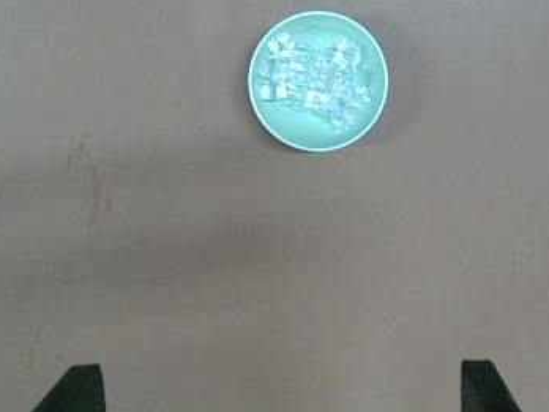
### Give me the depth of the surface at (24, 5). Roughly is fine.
The depth is 63cm.

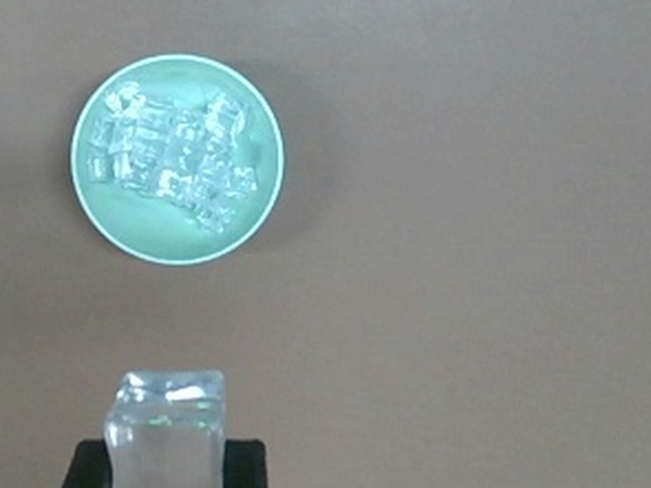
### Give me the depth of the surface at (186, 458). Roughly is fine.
The depth is 15cm.

